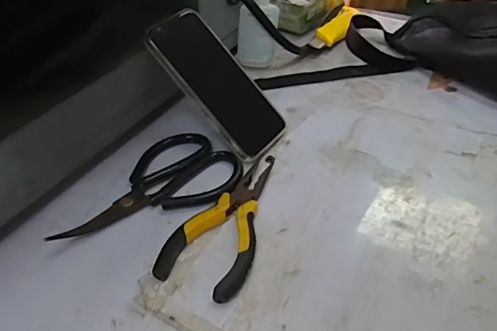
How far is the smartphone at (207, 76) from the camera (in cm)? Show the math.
Edge pixels: (164, 19), (269, 148)
Real size across the line of sight ≈ 16.7 cm
Apparent size = √((269 - 164)² + (148 - 19)²) = 166 px
Focal length ≈ 440 px
Depth = focal length × real size / apparent size = 440 × 16.7 / 166 = 44.3 cm
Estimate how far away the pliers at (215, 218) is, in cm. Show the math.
Edge pixels: (274, 158), (213, 300)
Real size across the line of sight ≈ 13.3 cm
Apparent size = √((274 - 213)² + (300 - 158)²) = 155 px
Depth = focal length × real size / apparent size = 440 × 13.3 / 155 = 37.8 cm
